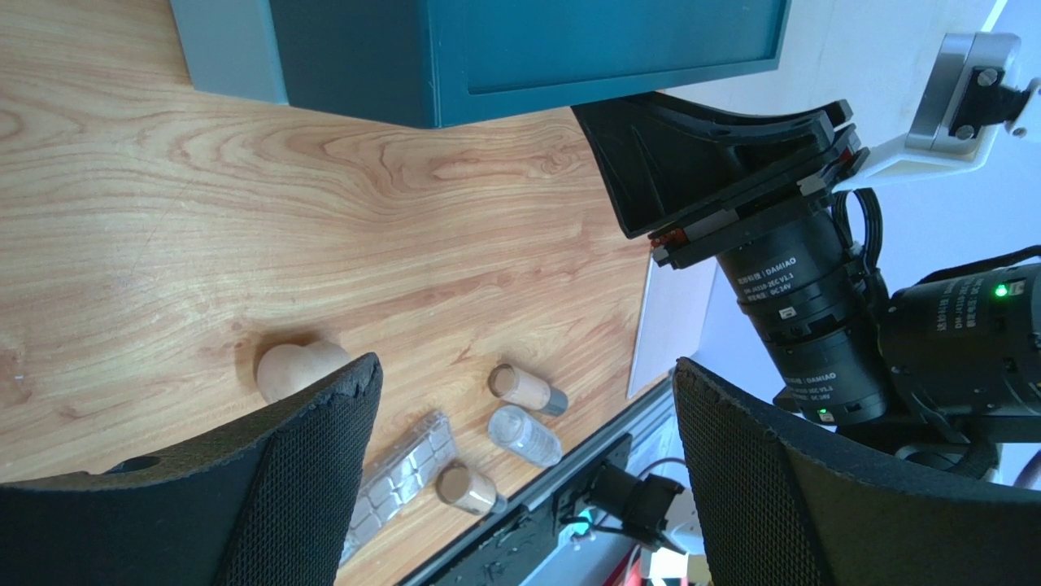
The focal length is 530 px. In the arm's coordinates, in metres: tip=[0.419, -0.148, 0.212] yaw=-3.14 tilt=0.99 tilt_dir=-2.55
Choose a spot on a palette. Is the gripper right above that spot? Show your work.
Palette: pixel (398, 470)
Going straight down, the gripper lands at: (216, 237)
Gap right in the image ≈ 0.090 m
Gap up in the image ≈ -0.204 m
Image right, in the arm's axes = (cos(yaw), sin(yaw)) = (cos(-3.14), sin(-3.14)) = (-1.000, -0.002)
Image up, in the arm's axes = (-sin(yaw), cos(yaw)) = (0.002, -1.000)
Move = gap right × image right + gap up × image up = 0.090 × (-1.000, -0.002) + (-0.204) × (0.002, -1.000) = (-0.090, 0.204) m
Goal = tip + move = (0.419, -0.148) + (-0.090, 0.204) = (0.329, 0.056) m
Distance to move = √((-0.090)² + 0.204²) = 0.223 m
Lined up (within 0.02 m)? 0.223 ≥ 0.02, so no
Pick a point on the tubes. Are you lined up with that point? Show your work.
Tubes: pixel (529, 389)
Going straight down, the gripper lands at: (216, 237)
Gap right in the image ≈ 0.231 m
Gap up in the image ≈ -0.193 m
Image right, in the arm's axes = (cos(yaw), sin(yaw)) = (cos(-3.14), sin(-3.14)) = (-1.000, -0.002)
Image up, in the arm's axes = (-sin(yaw), cos(yaw)) = (0.002, -1.000)
Move = gap right × image right + gap up × image up = 0.231 × (-1.000, -0.002) + (-0.193) × (0.002, -1.000) = (-0.231, 0.193) m
Goal = tip + move = (0.419, -0.148) + (-0.231, 0.193) = (0.188, 0.045) m
Distance to move = √((-0.231)² + 0.193²) = 0.301 m
Lined up (within 0.02 m)? 0.301 ≥ 0.02, so no
